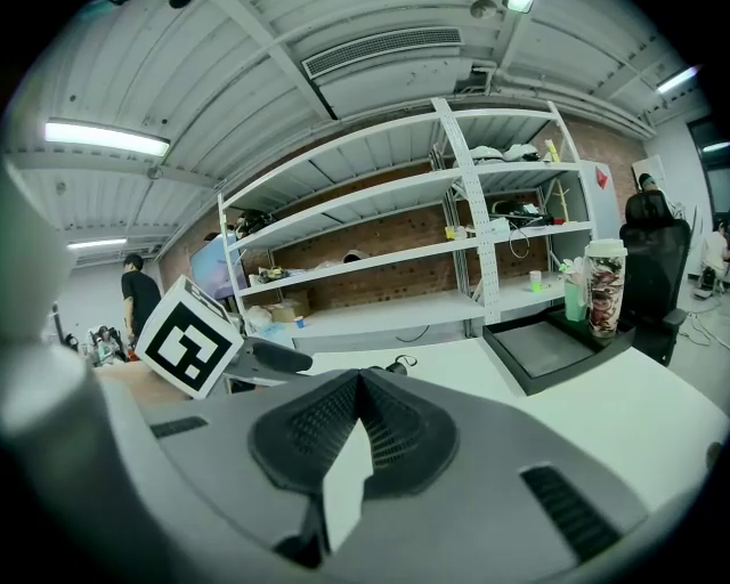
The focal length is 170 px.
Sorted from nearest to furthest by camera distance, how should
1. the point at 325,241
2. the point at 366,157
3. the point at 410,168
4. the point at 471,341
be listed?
the point at 471,341 → the point at 366,157 → the point at 410,168 → the point at 325,241

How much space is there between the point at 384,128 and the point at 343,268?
93.8 cm

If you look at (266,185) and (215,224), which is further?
(215,224)

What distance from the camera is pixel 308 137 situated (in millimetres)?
1486

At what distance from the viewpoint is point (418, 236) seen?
5.011ft

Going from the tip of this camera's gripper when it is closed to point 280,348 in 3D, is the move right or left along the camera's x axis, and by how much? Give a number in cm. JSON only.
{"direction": "left", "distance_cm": 11.1}

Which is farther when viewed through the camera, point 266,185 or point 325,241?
point 325,241

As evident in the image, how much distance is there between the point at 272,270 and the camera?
1.290 m

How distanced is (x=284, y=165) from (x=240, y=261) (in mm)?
1012

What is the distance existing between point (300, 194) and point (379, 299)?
4.446 feet

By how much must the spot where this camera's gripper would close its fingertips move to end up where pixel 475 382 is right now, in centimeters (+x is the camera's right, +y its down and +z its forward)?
(21.2, 12.2, 15.4)

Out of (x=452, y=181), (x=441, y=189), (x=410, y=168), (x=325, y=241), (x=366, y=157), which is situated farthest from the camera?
(x=325, y=241)

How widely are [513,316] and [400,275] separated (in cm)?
119.0

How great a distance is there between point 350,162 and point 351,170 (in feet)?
0.462

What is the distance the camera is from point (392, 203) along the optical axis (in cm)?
127.4

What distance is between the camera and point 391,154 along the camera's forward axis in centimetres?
121.3

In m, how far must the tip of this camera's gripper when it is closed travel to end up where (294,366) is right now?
0.171

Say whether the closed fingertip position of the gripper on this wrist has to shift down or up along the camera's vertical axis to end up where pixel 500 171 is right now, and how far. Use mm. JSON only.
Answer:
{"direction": "up", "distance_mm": 746}

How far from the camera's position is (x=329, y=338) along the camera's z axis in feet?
6.119

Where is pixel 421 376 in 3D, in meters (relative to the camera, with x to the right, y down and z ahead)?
(0.120, 0.185, 0.324)

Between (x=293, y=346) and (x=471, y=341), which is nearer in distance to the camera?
(x=471, y=341)

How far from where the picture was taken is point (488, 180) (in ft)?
3.152

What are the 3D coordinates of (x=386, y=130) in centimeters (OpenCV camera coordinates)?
(14.1, -98.7, 85.3)

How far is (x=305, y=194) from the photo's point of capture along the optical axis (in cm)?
162.6

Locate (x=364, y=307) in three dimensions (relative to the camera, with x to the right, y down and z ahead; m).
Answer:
(0.007, 0.189, 1.647)

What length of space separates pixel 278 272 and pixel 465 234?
141.0 cm

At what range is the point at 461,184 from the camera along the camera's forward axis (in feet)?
3.216
